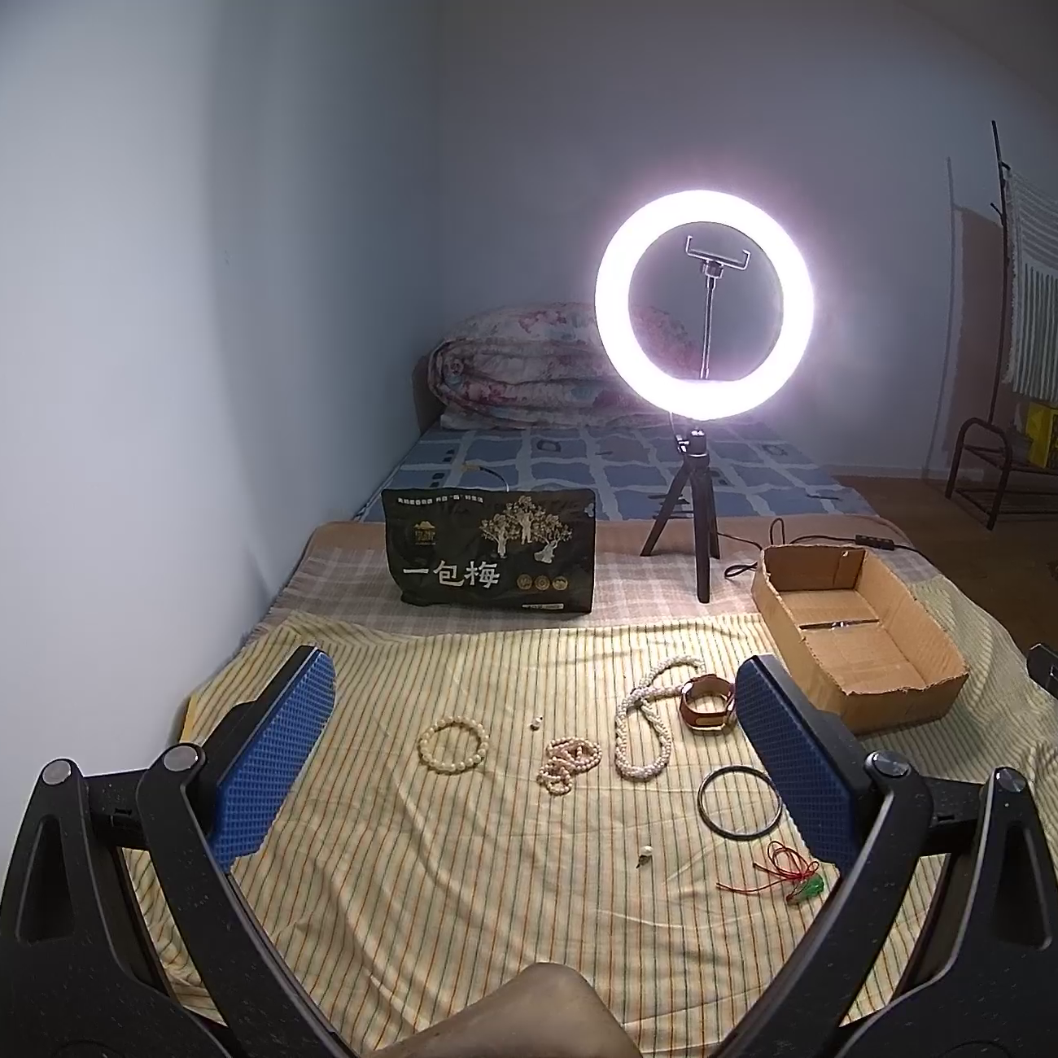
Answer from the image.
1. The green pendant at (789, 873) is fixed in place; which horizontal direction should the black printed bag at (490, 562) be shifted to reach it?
Right.
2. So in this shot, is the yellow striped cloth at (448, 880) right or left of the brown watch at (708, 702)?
Left.
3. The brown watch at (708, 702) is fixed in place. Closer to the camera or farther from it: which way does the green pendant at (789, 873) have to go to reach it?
Farther.
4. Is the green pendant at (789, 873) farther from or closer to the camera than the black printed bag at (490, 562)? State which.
Closer.
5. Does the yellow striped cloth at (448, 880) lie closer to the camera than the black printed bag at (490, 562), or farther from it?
Closer.
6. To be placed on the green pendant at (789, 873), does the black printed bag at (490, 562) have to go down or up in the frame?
Down.
